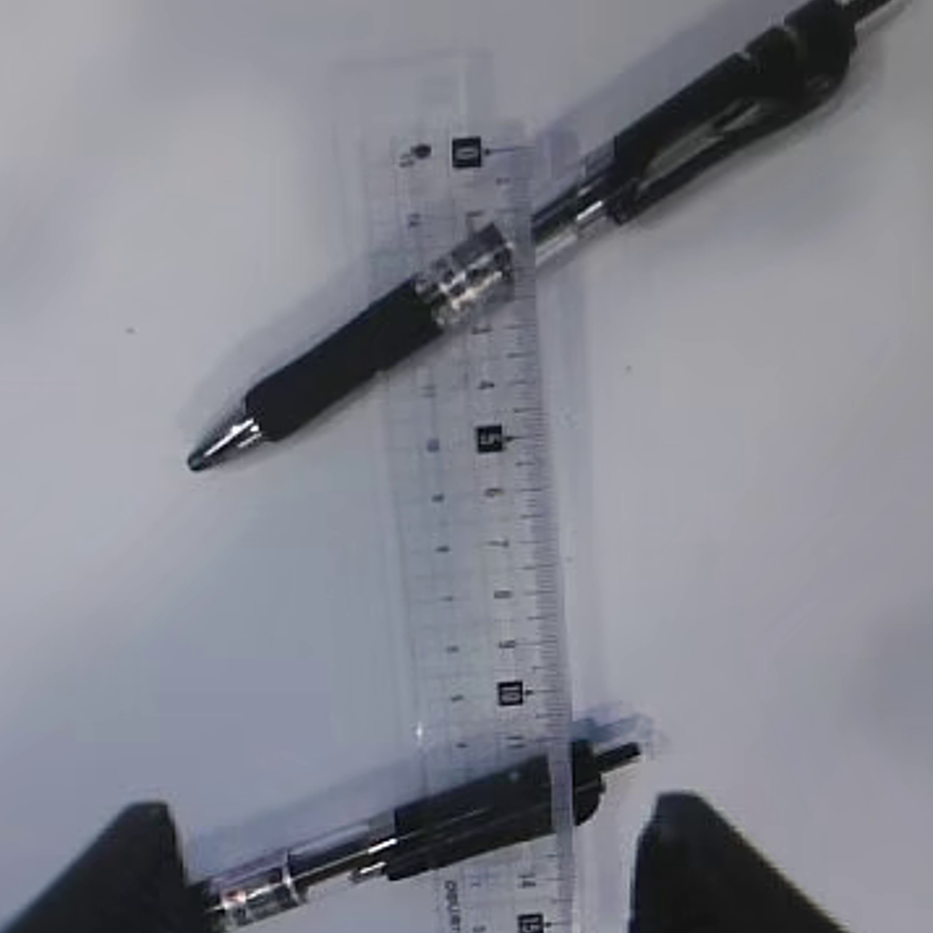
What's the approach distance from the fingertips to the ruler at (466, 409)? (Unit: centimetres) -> 12.5 centimetres
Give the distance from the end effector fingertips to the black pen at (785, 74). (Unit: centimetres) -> 15.9 centimetres
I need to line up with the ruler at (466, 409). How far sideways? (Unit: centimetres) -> Right 1.4 centimetres
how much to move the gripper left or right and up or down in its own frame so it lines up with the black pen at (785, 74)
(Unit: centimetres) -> Right 6.7 centimetres, then up 5.9 centimetres
